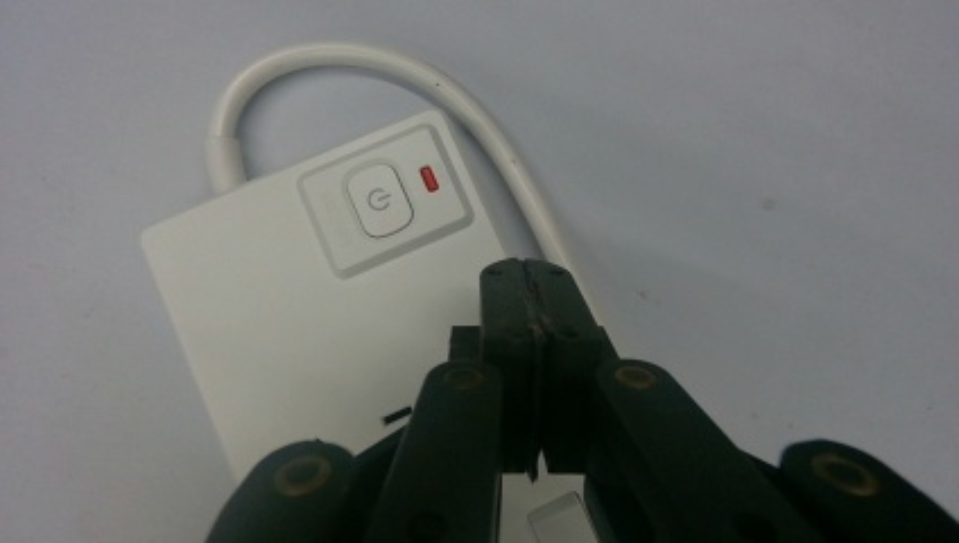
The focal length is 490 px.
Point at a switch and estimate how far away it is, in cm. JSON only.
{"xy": [374, 186], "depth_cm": 12.4}
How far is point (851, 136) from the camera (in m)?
0.16
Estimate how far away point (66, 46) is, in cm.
15.1
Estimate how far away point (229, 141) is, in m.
0.14
